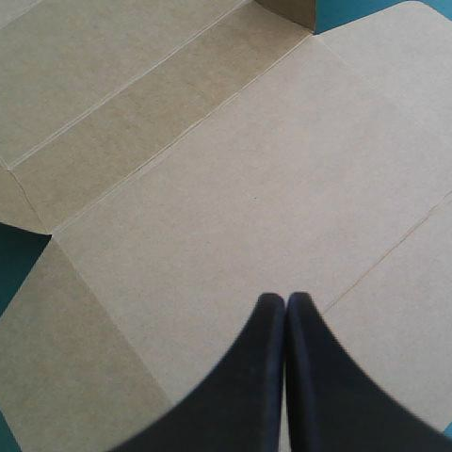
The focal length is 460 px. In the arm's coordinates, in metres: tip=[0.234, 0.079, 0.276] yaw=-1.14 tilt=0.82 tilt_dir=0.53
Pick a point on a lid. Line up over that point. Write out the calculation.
Lid: at (259, 187)
Going straight down, the gripper lands at: (308, 389)
Offset right in the picture ≈ -0.036 m
Offset up in the picture ≈ 0.146 m
Picture right, in the arm's axes = (cos(yaw), sin(yaw)) = (cos(-1.14), sin(-1.14)) = (0.418, -0.909)
Picture up, in the arm's axes = (-sin(yaw), cos(yaw)) = (0.909, 0.418)
Move = offset right × picture right + offset up × picture up = -0.036 × (0.418, -0.909) + 0.146 × (0.909, 0.418) = (0.118, 0.094) m
Target = tip + move = (0.234, 0.079) + (0.118, 0.094) = (0.352, 0.173) m
Length of the move = √(0.118² + 0.094²) = 0.151 m
Lined up before moving (within 0.02 m)? 0.151 ≥ 0.02, so no
